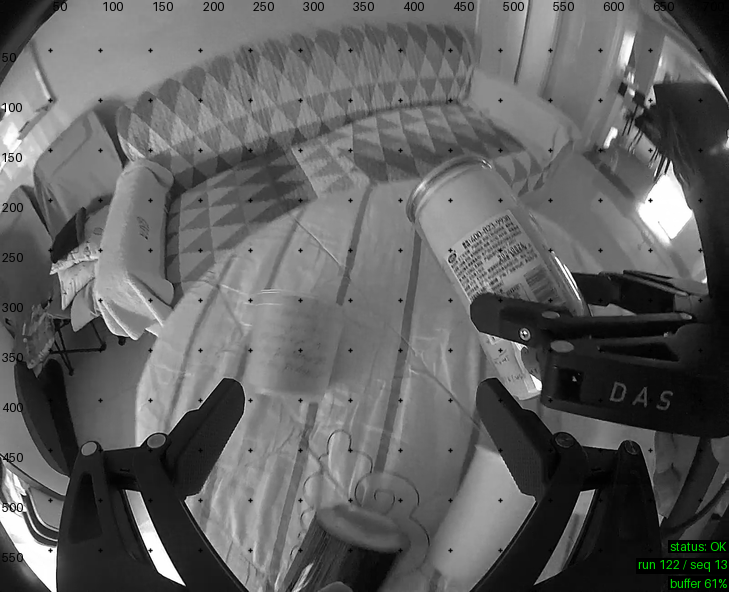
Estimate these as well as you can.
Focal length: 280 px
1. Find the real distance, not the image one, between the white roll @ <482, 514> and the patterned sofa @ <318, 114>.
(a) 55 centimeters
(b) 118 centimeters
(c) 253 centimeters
(b)
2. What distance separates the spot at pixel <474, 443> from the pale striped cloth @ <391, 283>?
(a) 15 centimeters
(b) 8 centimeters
(a)
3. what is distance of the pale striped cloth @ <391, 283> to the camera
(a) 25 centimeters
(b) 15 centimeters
(a)
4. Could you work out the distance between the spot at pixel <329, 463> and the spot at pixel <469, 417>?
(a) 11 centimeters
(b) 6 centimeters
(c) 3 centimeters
(a)
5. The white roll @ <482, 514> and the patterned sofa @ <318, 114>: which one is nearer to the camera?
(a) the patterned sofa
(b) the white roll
(b)
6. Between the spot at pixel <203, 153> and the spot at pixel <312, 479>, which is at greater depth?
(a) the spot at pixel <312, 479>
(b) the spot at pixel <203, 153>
(b)
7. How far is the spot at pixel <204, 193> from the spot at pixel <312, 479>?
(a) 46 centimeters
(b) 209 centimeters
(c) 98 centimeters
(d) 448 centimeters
(c)
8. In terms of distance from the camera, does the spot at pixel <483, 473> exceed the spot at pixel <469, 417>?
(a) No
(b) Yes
(a)
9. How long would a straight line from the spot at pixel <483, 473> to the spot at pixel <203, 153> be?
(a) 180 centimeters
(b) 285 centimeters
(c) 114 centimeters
(c)
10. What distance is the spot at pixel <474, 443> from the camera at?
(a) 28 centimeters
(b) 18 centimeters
(b)
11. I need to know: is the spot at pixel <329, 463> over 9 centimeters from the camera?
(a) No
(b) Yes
(b)
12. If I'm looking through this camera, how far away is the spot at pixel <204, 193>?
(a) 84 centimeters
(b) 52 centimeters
(a)
